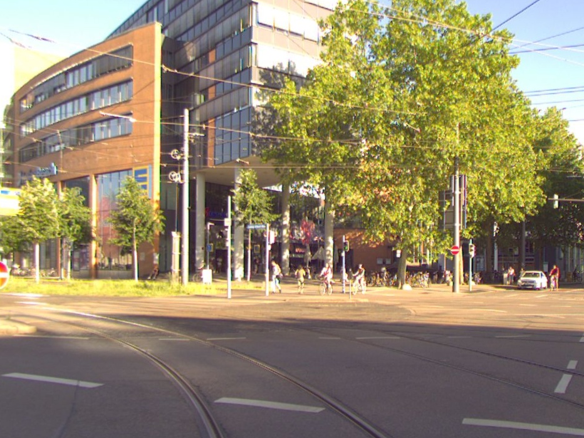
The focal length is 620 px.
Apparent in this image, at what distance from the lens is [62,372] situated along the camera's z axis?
8.04m

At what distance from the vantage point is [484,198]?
164 feet

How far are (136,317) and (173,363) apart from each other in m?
7.92

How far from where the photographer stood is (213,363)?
9146mm

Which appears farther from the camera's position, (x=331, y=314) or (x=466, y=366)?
(x=331, y=314)

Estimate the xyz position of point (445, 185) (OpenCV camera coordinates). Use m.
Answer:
(11.50, -2.42, 45.97)

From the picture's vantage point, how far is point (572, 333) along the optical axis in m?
13.6

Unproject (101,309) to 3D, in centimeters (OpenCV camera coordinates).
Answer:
(-583, 270, 1947)

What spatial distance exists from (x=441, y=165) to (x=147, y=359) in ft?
135

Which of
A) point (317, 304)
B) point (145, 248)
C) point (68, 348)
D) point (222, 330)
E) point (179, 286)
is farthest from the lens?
point (145, 248)

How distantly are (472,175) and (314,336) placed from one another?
36148 millimetres

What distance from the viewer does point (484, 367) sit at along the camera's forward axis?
9.05 meters

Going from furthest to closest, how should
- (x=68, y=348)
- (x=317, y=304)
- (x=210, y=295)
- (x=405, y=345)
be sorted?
(x=210, y=295), (x=317, y=304), (x=405, y=345), (x=68, y=348)

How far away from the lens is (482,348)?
1117 cm

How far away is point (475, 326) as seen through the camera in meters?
15.1

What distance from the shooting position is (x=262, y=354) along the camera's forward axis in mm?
10142

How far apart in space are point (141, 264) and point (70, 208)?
8567 millimetres

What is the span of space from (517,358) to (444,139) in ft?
96.1

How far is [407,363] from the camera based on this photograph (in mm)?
9307

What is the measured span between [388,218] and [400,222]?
183cm

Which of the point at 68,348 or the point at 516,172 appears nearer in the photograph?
the point at 68,348

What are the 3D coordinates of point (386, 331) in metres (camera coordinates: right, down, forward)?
(2.13, 2.42, 13.67)

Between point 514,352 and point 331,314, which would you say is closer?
point 514,352
